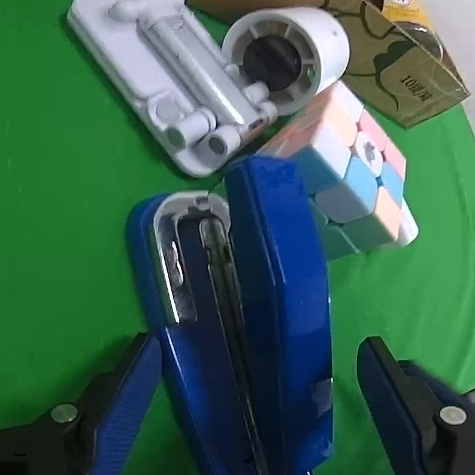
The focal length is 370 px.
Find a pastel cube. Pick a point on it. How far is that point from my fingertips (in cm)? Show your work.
Where the fingertips would meet: at (256, 335), depth ≈ 13.1 cm
Pastel cube: at (350, 199), depth ≈ 13.6 cm
Ahead = object depth − fingertip depth = 13.6 − 13.1 = 0.5 cm
Right of the fingertips ≈ 3.6 cm
Down from the fingertips ≈ -5.0 cm
Total distance = √(ahead² + right² + down²) = √(0.5² + 3.6² + (-5.0)²) = 6.2 cm
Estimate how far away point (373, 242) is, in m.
0.15
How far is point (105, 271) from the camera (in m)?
0.11
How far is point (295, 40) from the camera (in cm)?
14.1
